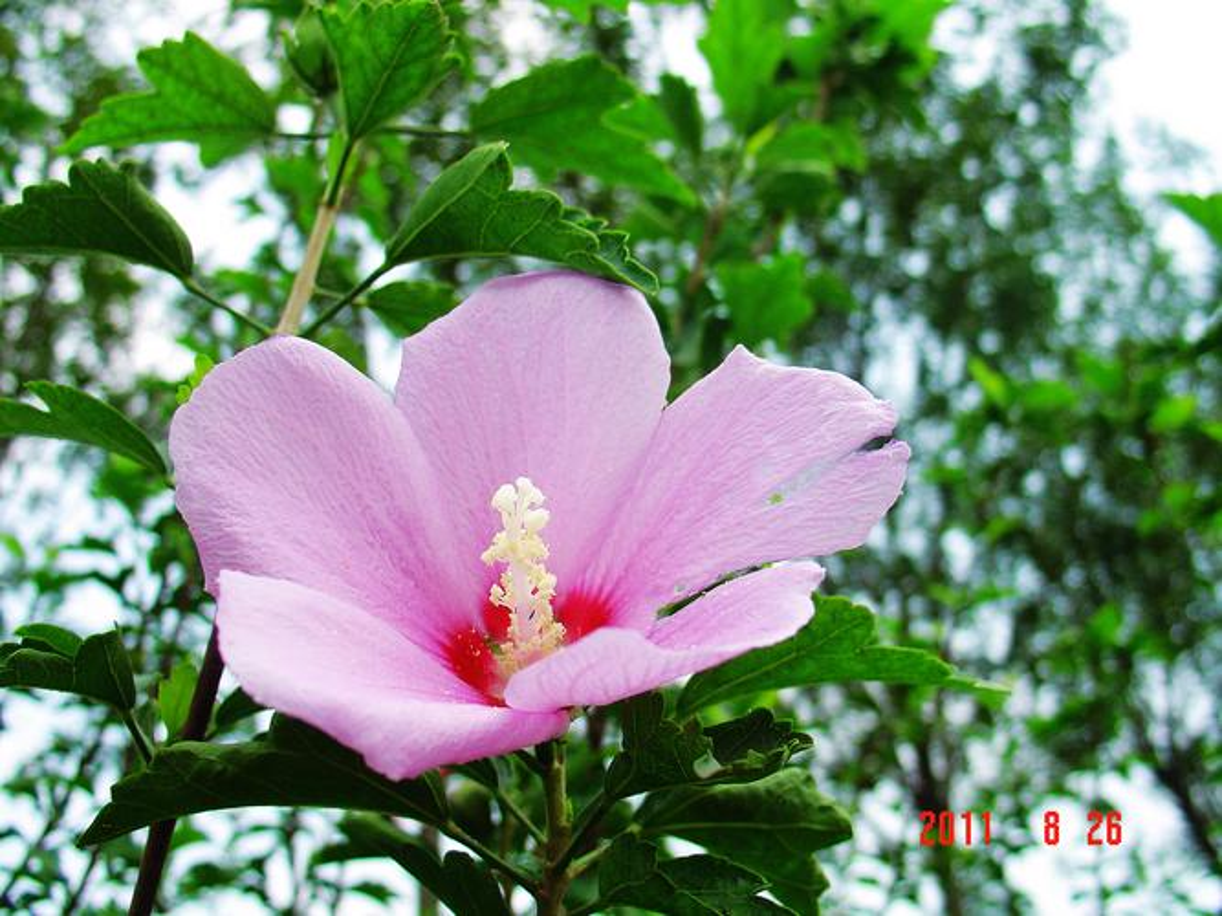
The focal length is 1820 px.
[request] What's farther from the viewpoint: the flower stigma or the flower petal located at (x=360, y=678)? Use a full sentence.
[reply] Between the flower stigma and the flower petal located at (x=360, y=678), the greater distance from the camera belongs to the flower stigma.
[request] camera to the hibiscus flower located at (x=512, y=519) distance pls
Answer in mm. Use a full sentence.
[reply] From the lens, the hibiscus flower located at (x=512, y=519) is about 238 millimeters away.
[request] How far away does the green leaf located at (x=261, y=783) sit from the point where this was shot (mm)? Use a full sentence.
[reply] The range from the camera to the green leaf located at (x=261, y=783) is 224 millimeters.
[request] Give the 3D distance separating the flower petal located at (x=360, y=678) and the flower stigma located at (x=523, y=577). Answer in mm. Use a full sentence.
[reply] The segment joining the flower petal located at (x=360, y=678) and the flower stigma located at (x=523, y=577) has a length of 39 millimeters.
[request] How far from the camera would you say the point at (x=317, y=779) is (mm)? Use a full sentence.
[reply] In camera coordinates, the point at (x=317, y=779) has a depth of 226 millimeters.
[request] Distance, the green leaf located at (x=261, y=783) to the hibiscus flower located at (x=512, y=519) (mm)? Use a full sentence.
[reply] The vector from the green leaf located at (x=261, y=783) to the hibiscus flower located at (x=512, y=519) has a length of 46 millimeters.
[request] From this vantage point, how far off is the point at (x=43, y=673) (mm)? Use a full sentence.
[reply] From where the picture was taken, the point at (x=43, y=673) is about 236 millimeters away.
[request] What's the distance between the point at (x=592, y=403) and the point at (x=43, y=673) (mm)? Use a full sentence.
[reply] The straight-line distance between the point at (x=592, y=403) and the point at (x=43, y=673) is 80 millimeters.
